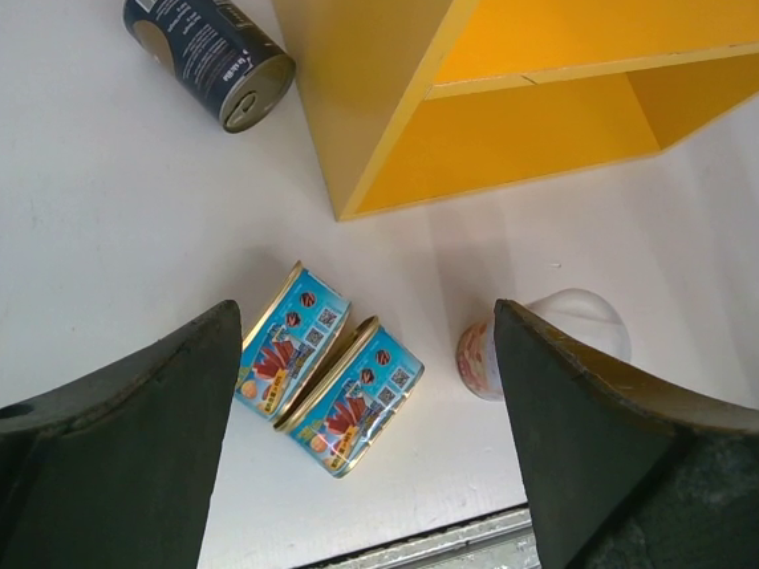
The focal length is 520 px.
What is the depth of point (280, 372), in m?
0.325
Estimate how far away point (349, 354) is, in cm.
33.8
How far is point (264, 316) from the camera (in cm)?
33.2
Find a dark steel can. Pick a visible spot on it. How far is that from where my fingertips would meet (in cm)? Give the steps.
Where the fingertips would meet: pixel (366, 316), depth ≈ 14.9 cm
Dark steel can: pixel (177, 12), depth ≈ 35.8 cm
Forward = object depth − fingertip depth = 35.8 − 14.9 = 20.9 cm
Right of the fingertips ≈ -13.5 cm
Down from the fingertips ≈ -18.6 cm
Straight-line distance = √(forward² + right² + down²) = √(20.9² + (-13.5)² + (-18.6)²) = 31.1 cm
